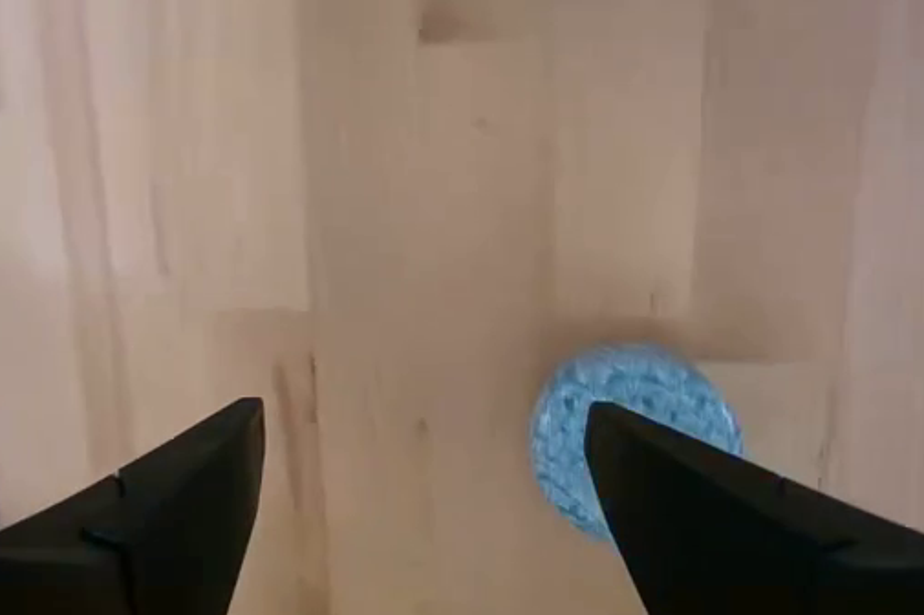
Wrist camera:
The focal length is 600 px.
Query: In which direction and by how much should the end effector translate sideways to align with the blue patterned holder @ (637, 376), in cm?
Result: Roughly 6.8 centimetres right.
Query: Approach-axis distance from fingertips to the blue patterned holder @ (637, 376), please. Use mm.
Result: The blue patterned holder @ (637, 376) is 65 millimetres ahead.
